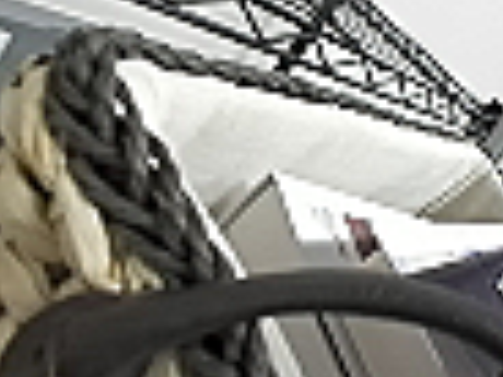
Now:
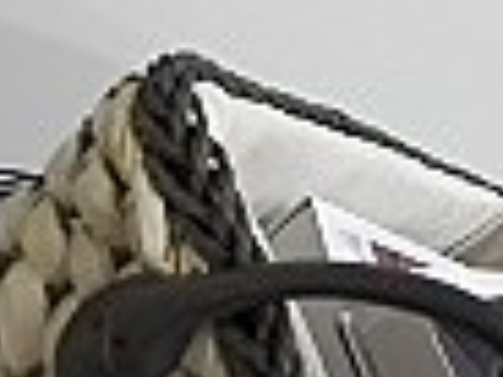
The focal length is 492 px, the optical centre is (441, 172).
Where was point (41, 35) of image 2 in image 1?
out of view
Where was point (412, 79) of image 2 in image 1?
out of view
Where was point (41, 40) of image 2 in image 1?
out of view
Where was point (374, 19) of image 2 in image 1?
out of view
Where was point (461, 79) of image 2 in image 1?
out of view
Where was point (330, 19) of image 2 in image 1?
out of view
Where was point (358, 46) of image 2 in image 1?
out of view
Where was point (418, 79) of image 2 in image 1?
out of view
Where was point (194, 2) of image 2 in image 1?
out of view
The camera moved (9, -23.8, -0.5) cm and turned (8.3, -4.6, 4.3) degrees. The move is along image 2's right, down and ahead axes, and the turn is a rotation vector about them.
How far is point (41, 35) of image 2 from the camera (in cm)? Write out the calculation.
Same point in image 1: out of view, so can't triangulate
Estimated depth ≈ 44.0 cm
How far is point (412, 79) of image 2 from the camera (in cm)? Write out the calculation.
Same point in image 1: out of view, so can't triangulate
Estimated depth ≈ 83.9 cm
